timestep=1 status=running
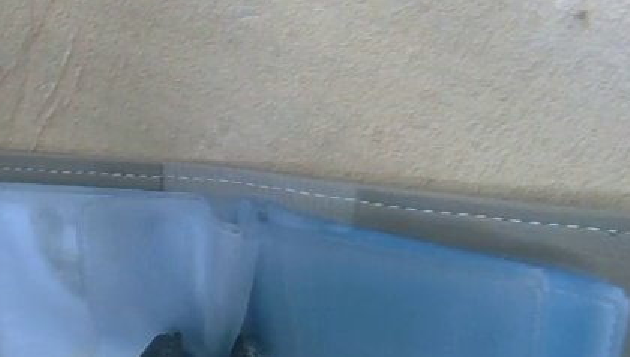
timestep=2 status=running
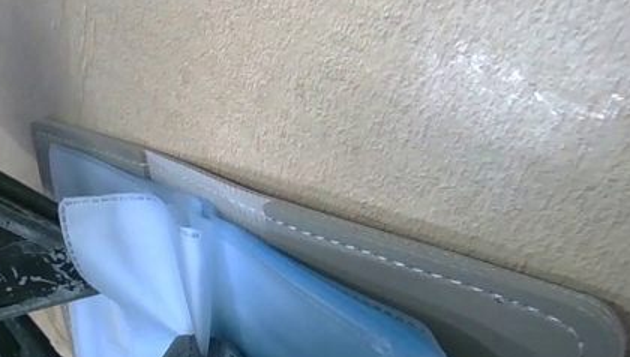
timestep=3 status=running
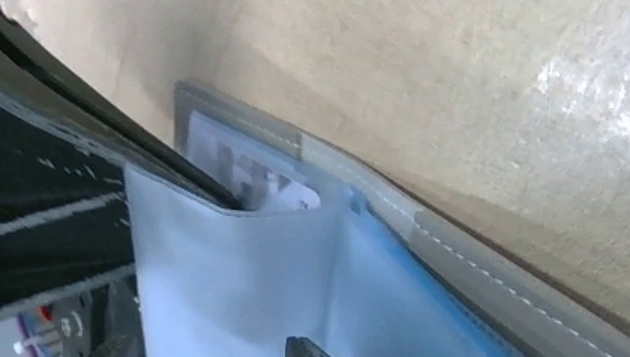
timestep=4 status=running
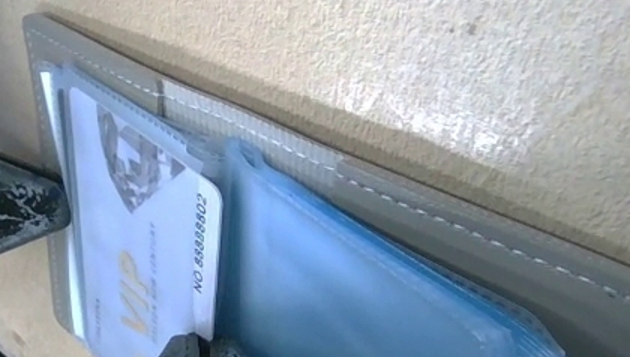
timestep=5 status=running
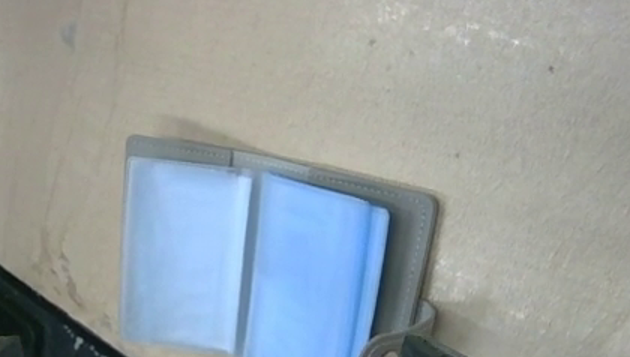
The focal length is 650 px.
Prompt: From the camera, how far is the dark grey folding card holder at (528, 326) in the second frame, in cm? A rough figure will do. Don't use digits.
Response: nine centimetres

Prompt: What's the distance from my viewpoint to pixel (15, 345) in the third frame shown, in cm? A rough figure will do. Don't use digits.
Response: forty-two centimetres

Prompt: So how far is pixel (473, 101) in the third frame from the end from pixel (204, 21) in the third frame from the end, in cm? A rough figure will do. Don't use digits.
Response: nine centimetres

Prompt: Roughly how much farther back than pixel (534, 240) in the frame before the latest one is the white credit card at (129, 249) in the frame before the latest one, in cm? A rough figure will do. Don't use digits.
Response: five centimetres

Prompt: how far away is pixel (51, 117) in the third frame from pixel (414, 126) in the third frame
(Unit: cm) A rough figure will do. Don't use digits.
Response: eight centimetres

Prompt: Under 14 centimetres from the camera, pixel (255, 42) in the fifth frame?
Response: no

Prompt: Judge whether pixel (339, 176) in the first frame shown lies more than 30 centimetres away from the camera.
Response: no

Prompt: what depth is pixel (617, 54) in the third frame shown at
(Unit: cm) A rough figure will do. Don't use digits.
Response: eleven centimetres

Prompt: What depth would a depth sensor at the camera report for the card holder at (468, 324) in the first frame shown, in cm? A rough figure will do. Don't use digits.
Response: fourteen centimetres

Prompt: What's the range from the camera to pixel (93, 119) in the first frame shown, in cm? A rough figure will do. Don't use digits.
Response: fourteen centimetres

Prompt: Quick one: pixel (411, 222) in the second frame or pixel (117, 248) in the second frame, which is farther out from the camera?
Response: pixel (117, 248) in the second frame

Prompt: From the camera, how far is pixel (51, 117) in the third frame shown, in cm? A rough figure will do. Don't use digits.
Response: thirteen centimetres

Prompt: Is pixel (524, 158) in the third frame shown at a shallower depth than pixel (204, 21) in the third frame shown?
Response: yes

